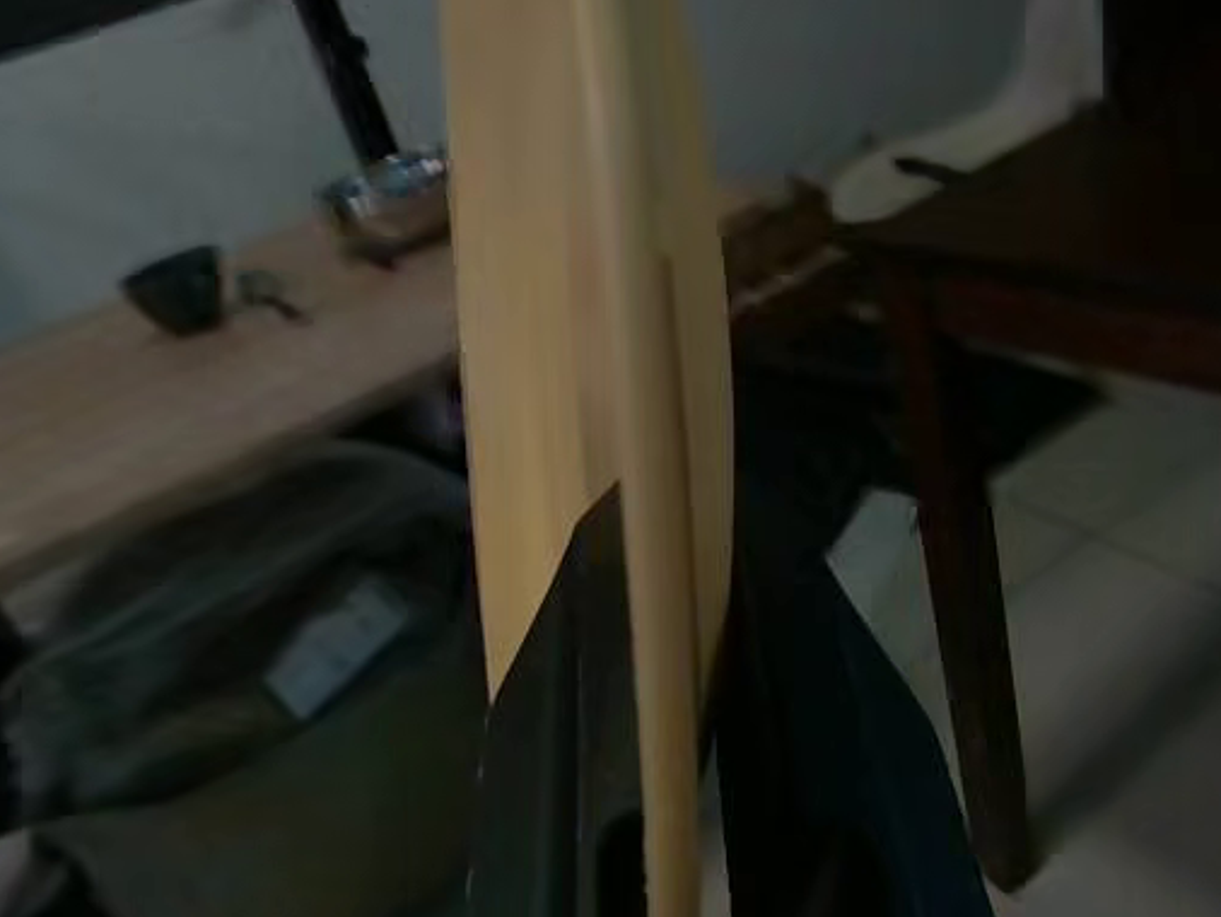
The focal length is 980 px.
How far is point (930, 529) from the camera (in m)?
0.712
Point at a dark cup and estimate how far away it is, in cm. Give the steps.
Position in the image: (179, 293)
Endpoints: (136, 305), (220, 284)
Size in pixels = sqrt((220 - 136)^2 + (305 - 284)^2) = 87 px
True size: about 7.2 cm
Distance from the camera = focal length * true size / size in pixels = 980 * 7.2 / 87 = 81.1 cm
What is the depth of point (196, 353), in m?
0.826
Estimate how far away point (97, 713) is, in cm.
86.0
